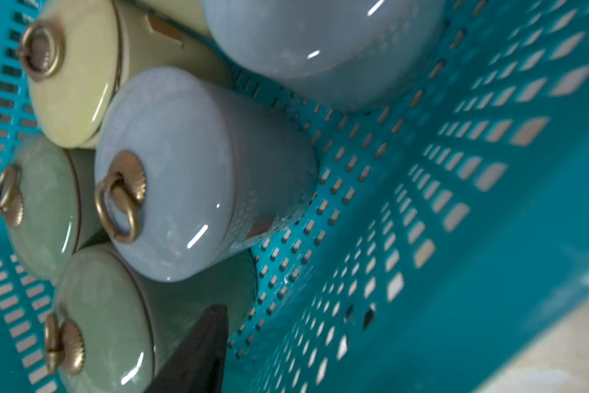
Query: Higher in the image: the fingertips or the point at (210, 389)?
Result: The fingertips.
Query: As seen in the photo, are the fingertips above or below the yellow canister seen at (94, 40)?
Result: Below.
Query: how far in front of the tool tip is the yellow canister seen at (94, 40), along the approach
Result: Approximately 0.078m.
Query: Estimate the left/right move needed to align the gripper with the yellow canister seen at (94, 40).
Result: 0.090m left.
